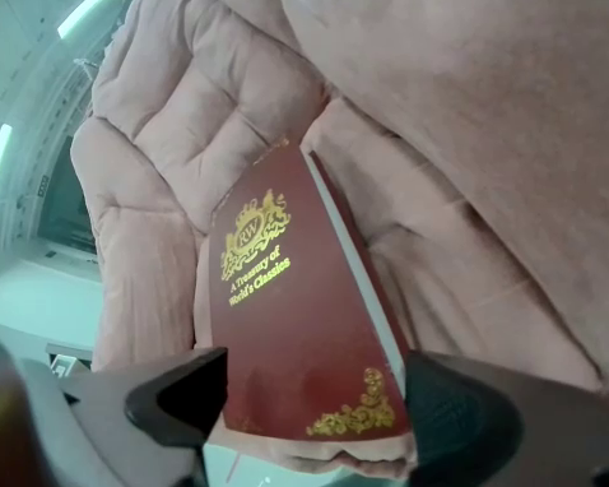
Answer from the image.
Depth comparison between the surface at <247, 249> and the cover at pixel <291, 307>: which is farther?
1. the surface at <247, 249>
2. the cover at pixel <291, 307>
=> 1.
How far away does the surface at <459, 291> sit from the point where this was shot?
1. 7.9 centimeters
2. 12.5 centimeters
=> 1.
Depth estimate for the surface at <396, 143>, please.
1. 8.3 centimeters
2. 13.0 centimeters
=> 2.
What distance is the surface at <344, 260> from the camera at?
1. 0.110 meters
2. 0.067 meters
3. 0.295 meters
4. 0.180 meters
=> 1.
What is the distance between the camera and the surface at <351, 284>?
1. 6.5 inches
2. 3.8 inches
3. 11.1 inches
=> 2.
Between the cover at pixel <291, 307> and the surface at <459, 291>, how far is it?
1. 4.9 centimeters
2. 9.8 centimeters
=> 2.
